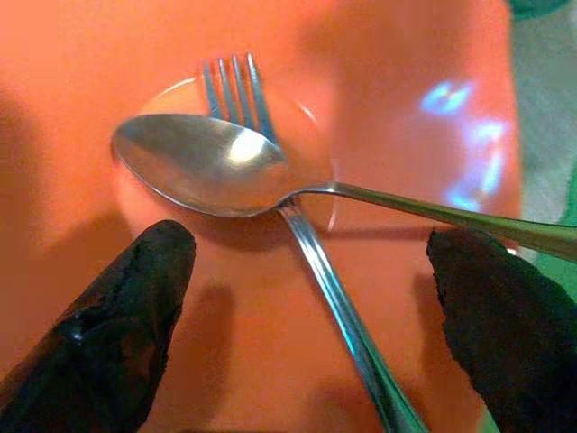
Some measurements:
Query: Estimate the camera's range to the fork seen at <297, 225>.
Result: 123 mm
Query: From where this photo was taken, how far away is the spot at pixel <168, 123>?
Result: 123 mm
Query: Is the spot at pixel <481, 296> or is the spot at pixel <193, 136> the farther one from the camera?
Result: the spot at pixel <193, 136>
